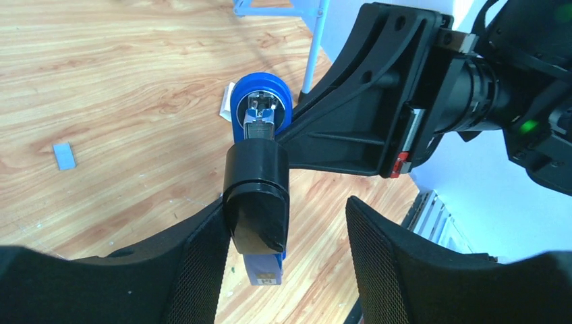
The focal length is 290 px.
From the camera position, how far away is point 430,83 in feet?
0.559

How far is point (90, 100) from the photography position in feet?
1.014

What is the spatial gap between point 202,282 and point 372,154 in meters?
0.137

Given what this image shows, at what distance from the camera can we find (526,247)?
2.068 ft

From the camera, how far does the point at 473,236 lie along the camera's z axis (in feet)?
2.259

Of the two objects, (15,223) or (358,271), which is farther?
(15,223)

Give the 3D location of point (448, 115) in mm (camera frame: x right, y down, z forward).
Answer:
(103, -33, 190)

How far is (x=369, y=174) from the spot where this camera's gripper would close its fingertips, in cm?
7.1

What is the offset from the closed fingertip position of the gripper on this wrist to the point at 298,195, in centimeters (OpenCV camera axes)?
(1.2, 2.7, 28.4)

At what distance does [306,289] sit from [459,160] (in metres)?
0.465

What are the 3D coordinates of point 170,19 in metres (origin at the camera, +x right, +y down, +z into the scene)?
(-0.176, -0.213, 0.422)

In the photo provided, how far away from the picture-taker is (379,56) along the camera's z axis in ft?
0.534

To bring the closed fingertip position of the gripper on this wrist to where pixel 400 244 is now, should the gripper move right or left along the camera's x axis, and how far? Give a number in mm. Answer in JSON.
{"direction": "right", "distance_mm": 32}

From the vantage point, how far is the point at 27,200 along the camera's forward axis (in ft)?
0.806

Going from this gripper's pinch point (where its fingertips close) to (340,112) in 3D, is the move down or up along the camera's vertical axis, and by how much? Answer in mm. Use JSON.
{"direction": "up", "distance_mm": 51}

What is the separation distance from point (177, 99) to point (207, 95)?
4.6 cm

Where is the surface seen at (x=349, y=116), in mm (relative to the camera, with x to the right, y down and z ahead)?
(36, -30, 182)

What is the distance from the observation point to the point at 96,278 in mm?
47

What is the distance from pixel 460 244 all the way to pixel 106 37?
769mm

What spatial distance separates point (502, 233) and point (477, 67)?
617 millimetres

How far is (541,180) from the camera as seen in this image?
0.209 m

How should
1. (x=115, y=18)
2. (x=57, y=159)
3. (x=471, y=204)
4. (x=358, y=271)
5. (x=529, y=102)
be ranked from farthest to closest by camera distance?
(x=471, y=204) → (x=115, y=18) → (x=57, y=159) → (x=529, y=102) → (x=358, y=271)

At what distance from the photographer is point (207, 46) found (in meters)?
0.444

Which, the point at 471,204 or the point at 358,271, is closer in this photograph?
the point at 358,271

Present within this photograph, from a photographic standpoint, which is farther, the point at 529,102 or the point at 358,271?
the point at 529,102

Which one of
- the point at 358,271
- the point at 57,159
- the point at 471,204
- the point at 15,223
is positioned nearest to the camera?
the point at 358,271

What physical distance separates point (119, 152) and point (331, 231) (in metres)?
0.302
